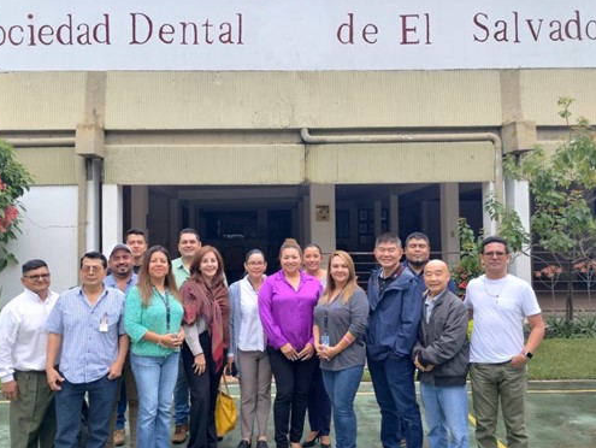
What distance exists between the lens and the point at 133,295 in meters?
3.99

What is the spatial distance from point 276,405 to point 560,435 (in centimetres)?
263

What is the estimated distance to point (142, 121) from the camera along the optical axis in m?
9.14

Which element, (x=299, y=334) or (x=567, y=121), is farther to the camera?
(x=567, y=121)

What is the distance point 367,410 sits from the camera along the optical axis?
5928mm

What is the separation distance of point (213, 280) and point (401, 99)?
590 centimetres

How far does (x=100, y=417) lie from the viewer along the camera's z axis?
13.0ft

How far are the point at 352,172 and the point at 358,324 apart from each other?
17.9 feet

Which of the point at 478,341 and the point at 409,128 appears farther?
the point at 409,128

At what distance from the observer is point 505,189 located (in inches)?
372

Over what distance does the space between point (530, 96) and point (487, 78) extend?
2.48 feet

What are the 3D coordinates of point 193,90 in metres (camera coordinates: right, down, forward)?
(-1.68, -2.14, 9.17)

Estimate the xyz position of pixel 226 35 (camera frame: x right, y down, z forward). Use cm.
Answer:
(-116, -307, 928)

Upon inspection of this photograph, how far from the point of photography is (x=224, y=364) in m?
4.49

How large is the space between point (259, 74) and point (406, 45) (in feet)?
8.02

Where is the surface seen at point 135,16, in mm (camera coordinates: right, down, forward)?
(-2629, -3359, 9197)

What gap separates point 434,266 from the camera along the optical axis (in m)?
3.95

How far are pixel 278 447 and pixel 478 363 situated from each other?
1.61 meters

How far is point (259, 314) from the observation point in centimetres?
437

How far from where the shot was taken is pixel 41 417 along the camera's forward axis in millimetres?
3939

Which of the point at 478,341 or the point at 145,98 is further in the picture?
the point at 145,98
